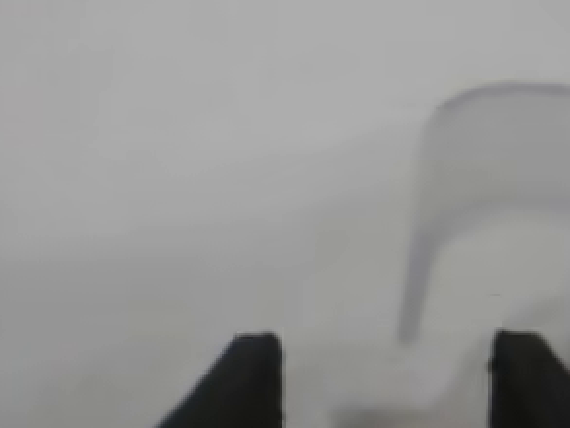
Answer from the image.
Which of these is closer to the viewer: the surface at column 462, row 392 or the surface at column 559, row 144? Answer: the surface at column 462, row 392
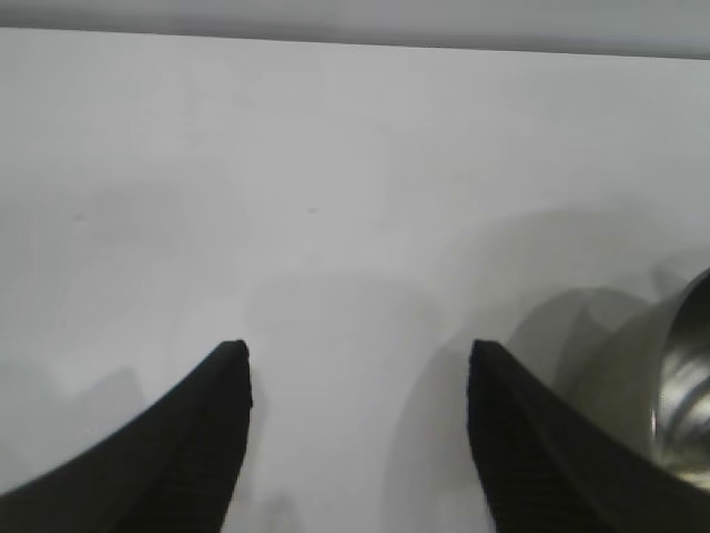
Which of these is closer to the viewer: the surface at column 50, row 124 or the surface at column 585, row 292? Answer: the surface at column 50, row 124
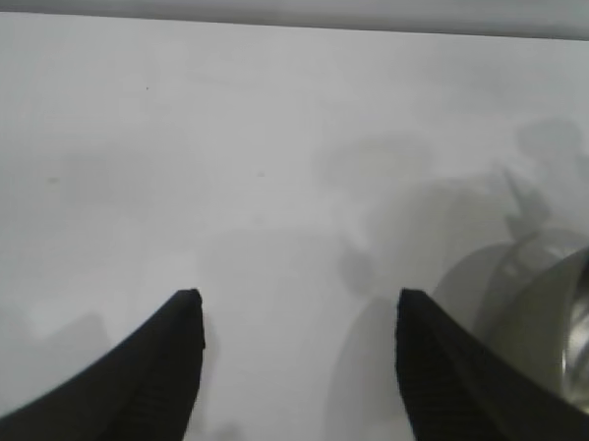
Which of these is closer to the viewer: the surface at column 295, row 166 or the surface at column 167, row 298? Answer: the surface at column 167, row 298
